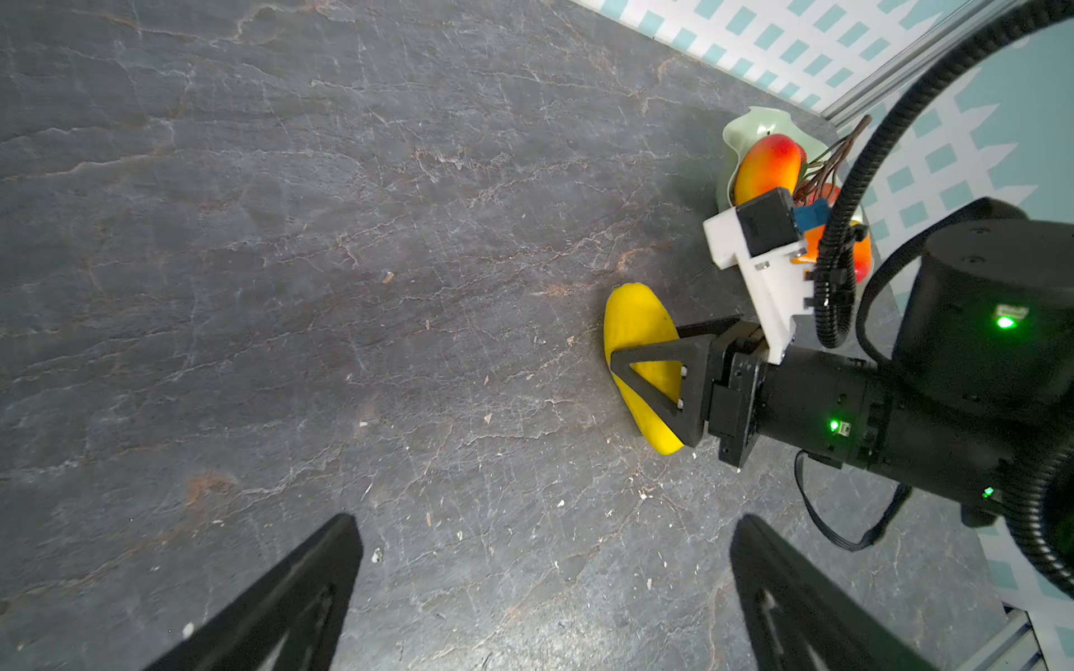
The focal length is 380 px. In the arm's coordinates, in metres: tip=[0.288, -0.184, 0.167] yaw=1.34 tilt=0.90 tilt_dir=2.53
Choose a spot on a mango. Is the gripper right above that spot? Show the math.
Mango: pixel (769, 169)
Where the gripper would land: (429, 501)
Error right in the image ~ 0.249 m
Error up in the image ~ 0.247 m
Image right, in the arm's axes = (cos(yaw), sin(yaw)) = (cos(1.34), sin(1.34)) = (0.229, 0.973)
Image up, in the arm's axes = (-sin(yaw), cos(yaw)) = (-0.973, 0.229)
Move = error right * image right + error up * image up = 0.249 * (0.229, 0.973) + 0.247 * (-0.973, 0.229) = (-0.183, 0.299) m
New position = tip + move = (0.288, -0.184) + (-0.183, 0.299) = (0.105, 0.115) m
Length of the move = sqrt((-0.183)**2 + 0.299**2) = 0.351 m
Lined up (within 0.02 m)? 0.351 >= 0.02, so no
